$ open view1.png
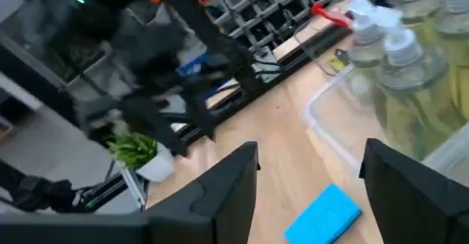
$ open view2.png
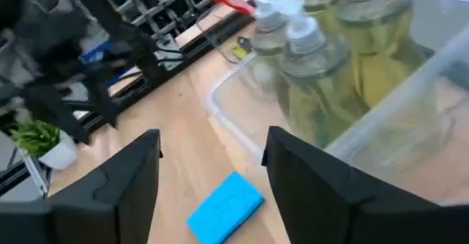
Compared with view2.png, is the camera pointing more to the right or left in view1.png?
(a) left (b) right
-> (a)
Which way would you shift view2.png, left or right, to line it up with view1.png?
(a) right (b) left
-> (a)
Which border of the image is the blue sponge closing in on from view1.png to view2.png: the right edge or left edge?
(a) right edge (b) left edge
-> (b)
